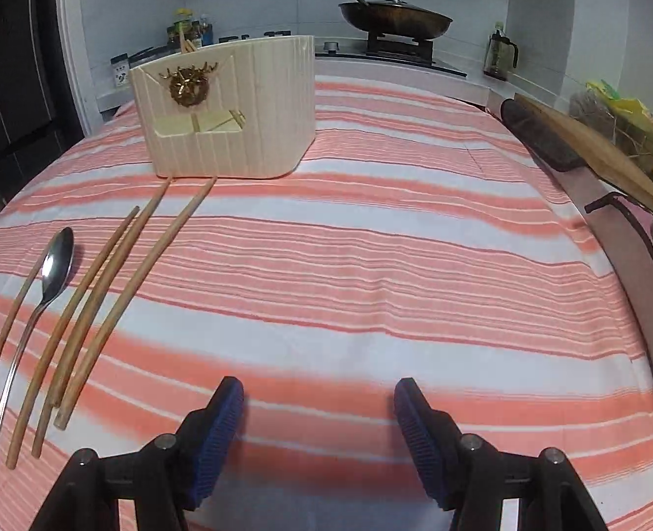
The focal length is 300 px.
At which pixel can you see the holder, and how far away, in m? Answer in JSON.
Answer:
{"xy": [229, 108], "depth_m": 0.212}

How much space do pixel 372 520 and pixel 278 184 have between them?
24.0 cm

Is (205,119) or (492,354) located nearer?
(492,354)

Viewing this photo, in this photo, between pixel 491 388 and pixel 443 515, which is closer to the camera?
pixel 443 515

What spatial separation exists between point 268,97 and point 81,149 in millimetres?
477

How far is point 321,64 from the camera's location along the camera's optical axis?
533 millimetres

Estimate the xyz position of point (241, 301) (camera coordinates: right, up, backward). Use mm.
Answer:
(-47, -20, -163)

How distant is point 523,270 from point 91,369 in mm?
285

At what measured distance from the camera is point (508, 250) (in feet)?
0.650

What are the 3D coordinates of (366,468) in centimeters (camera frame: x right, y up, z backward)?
(1.7, -8.2, -10.3)

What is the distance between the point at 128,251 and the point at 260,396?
0.510ft

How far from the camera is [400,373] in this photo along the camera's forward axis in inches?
5.29

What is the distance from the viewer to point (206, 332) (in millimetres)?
148

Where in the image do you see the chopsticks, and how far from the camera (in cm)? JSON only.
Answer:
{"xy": [92, 305], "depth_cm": 15.4}

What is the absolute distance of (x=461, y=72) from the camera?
1.875 ft

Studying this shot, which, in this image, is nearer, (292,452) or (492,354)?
(292,452)

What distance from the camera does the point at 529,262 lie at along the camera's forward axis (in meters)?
0.190

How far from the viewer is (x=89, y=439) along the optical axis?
0.317 ft

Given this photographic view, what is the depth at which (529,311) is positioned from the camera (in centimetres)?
15.9
